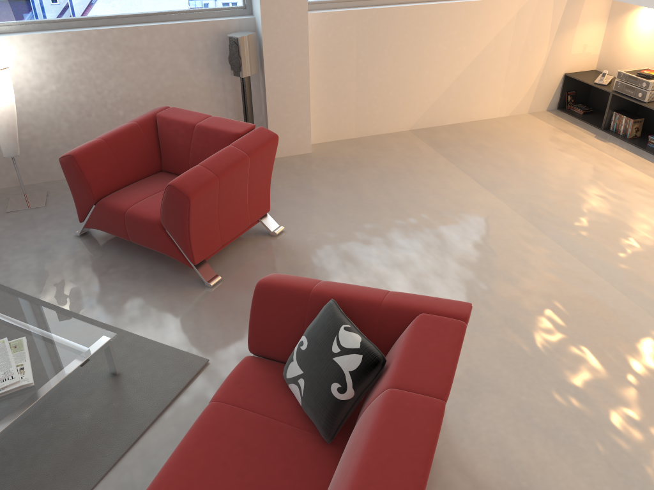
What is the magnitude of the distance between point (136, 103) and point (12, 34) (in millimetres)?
997

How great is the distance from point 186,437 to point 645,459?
1.96 meters

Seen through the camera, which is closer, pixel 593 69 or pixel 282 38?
pixel 282 38

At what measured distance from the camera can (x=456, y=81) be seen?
5.70 m

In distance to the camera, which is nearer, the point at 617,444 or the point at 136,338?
the point at 617,444

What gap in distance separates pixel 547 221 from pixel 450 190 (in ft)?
2.67

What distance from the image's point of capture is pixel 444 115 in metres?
5.86

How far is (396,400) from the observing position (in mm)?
1818

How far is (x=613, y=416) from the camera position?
267cm

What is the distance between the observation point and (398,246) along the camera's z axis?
3943 millimetres

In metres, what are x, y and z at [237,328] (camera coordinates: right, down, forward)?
(-0.51, 0.48, 3.22)

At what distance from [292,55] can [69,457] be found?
3547 mm

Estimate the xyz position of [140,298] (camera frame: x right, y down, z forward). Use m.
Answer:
(-1.15, 0.33, 3.47)

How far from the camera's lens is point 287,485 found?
1.96m

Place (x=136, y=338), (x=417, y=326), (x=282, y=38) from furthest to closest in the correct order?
(x=282, y=38)
(x=136, y=338)
(x=417, y=326)

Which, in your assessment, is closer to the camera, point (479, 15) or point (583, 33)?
point (479, 15)

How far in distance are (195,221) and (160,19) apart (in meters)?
2.16

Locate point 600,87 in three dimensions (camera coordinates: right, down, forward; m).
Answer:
(2.74, -1.58, 5.67)

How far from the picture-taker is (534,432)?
2596 mm

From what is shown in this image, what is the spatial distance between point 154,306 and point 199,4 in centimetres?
268

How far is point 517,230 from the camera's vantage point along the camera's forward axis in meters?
4.11

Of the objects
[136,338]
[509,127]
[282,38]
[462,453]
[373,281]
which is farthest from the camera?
[509,127]

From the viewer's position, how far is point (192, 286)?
357cm
